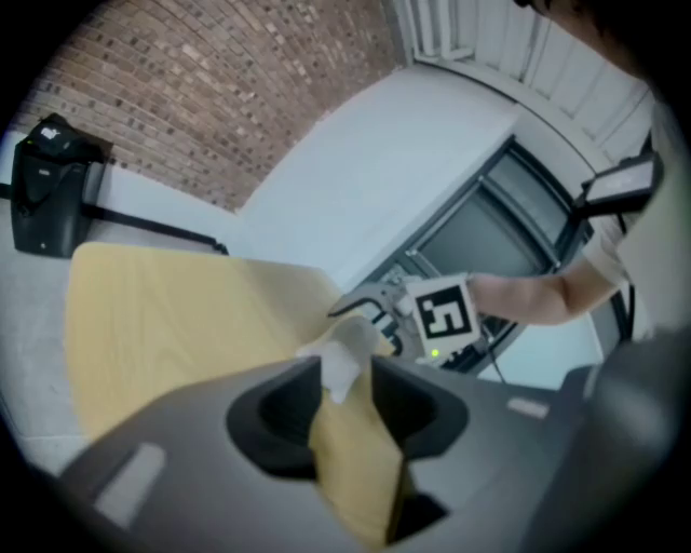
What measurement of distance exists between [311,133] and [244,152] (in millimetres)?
559

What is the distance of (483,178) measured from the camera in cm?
86.8

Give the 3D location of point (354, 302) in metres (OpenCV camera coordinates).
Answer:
(0.011, 0.045, 0.272)

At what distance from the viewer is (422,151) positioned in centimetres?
78.5

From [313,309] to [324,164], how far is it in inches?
41.98

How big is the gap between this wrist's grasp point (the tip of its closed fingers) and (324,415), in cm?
14.3

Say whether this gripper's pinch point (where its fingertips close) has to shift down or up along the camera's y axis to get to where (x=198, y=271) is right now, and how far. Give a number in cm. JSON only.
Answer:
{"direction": "up", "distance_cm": 6.0}

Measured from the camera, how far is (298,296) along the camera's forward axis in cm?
35.0

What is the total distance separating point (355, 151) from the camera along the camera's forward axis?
92.5cm

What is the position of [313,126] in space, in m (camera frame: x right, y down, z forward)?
(-0.289, -1.250, 1.060)

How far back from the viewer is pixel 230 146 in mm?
796

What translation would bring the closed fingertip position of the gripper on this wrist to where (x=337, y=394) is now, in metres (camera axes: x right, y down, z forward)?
(-0.023, 0.115, 0.091)

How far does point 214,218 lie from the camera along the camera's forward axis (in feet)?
3.58

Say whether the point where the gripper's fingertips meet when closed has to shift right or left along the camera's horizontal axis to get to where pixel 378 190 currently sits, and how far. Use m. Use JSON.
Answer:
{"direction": "right", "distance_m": 0.164}

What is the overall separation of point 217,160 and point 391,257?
140.3 centimetres

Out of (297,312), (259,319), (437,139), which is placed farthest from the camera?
(437,139)

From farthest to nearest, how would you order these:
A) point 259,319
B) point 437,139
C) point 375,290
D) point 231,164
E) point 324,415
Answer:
1. point 231,164
2. point 437,139
3. point 375,290
4. point 259,319
5. point 324,415

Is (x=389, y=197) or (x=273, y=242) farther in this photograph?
(x=273, y=242)

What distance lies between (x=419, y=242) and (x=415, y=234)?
0.06m

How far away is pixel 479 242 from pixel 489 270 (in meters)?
0.23

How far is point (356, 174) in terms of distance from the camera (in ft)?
2.98

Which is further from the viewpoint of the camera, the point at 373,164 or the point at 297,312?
the point at 373,164

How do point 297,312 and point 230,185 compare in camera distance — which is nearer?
point 297,312

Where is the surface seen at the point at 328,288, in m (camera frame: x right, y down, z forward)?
(-0.063, 0.040, 0.524)

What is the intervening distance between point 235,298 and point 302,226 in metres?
0.88

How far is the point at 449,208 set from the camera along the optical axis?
0.97 m

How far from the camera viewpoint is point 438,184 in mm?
754
